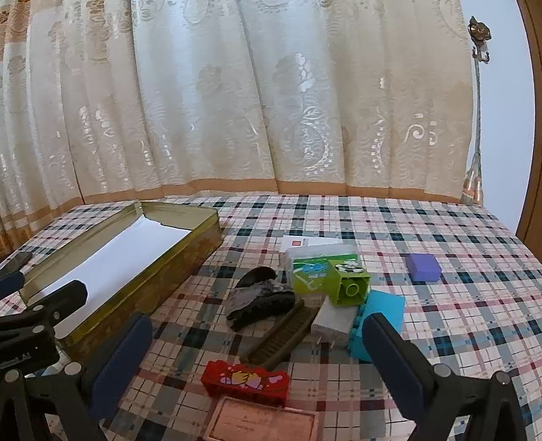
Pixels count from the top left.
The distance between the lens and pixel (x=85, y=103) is 49.1 centimetres.
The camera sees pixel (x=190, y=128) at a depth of 53.5 centimetres.
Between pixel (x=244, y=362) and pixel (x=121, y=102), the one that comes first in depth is pixel (x=244, y=362).
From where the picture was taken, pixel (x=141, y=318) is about 8.5 centimetres away.
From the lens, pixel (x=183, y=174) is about 57.0 centimetres away.
